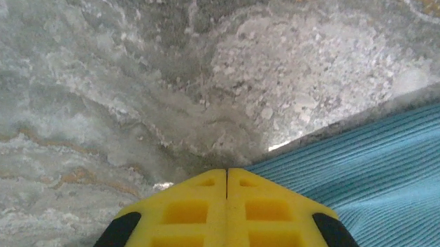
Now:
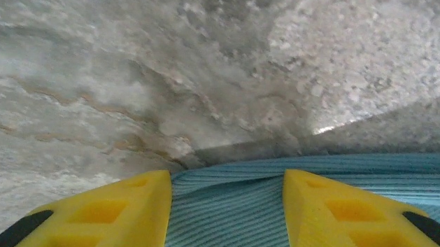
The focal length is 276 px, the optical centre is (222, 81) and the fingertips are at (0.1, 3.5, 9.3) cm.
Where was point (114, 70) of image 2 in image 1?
[53, 103]
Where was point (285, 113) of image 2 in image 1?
[237, 137]
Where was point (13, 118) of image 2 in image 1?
out of view
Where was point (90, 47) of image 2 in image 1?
[25, 81]
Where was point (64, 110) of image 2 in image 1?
[3, 146]
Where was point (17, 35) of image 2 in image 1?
out of view
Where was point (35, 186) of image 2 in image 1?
out of view
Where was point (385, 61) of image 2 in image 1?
[332, 80]
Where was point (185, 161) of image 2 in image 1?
[138, 191]
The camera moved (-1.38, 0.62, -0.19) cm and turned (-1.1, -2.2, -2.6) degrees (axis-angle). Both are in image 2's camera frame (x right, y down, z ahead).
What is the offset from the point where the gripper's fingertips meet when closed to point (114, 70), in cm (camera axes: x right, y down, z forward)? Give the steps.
In image 1: (53, 103)
Lens distortion: small
With the camera's turn undone = (53, 103) rotated by (1.1, 2.2, 2.6) degrees = (67, 90)
Parallax in x = 67 - 114 = -47 px
Pixels from centre = 67 - 222 = -155 px
Depth = (focal length × move right - pixels from centre × move ahead) / parallax = (276 × (-1.38) - (-155) × (-0.19)) / (-47) = (-380.88 - 29.45) / (-47) = -410.33 / (-47) = 8.7 cm
Right of the camera = (x - centre x) × depth / focal length = (114 - 222) × 8.7 / 276 = -3.4 cm
Down from the camera = (y - centre y) × depth / focal length = (70 - 81) × 8.7 / 276 = -0.3 cm
Offset = (right, down, depth) - fingertips = (-3.4, -0.3, 8.7) - (0.1, 3.5, 9.3) = (-3.5, -3.8, -0.6) cm
Between the fingers? no
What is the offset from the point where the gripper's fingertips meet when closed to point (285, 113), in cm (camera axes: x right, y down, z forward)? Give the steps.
In image 1: (237, 137)
Lens distortion: small
With the camera's turn undone = (237, 137) rotated by (1.1, 2.2, 2.6) degrees = (245, 133)
Parallax in x = 245 - 285 = -40 px
Pixels from centre = 245 - 222 = 23 px
Depth = (focal length × move right - pixels from centre × move ahead) / parallax = (276 × (-1.38) - 23 × (-0.19)) / (-40) = (-380.88 - (-4.37)) / (-40) = -376.51 / (-40) = 9.4 cm
Right of the camera = (x - centre x) × depth / focal length = (285 - 222) × 9.4 / 276 = 2.1 cm
Down from the camera = (y - centre y) × depth / focal length = (113 - 81) × 9.4 / 276 = 1.1 cm
Offset = (right, down, depth) - fingertips = (2.1, 1.1, 9.4) - (0.1, 3.5, 9.3) = (2.0, -2.4, 0.1) cm
Between the fingers? no
